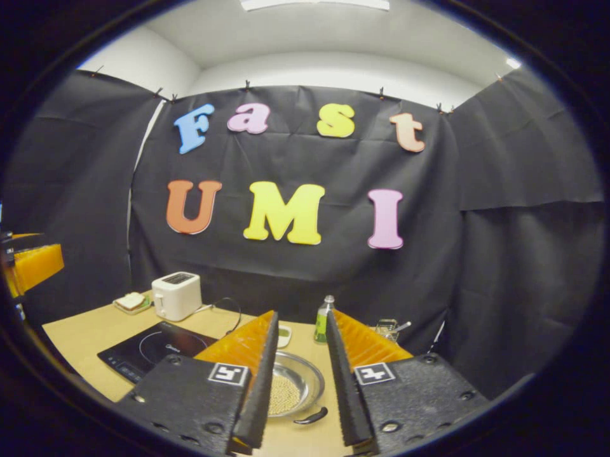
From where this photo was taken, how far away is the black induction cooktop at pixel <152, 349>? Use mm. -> About 335 mm.
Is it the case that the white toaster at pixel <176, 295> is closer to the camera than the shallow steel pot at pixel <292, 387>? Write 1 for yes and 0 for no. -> 0
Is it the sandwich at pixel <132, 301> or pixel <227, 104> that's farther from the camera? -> Pixel <227, 104>, I'd say.
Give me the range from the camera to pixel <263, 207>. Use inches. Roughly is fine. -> Its depth is about 36 in.
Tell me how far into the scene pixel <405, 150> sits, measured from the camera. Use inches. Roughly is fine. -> It's 34 in away.
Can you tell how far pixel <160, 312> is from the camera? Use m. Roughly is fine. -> I'd estimate 0.55 m.
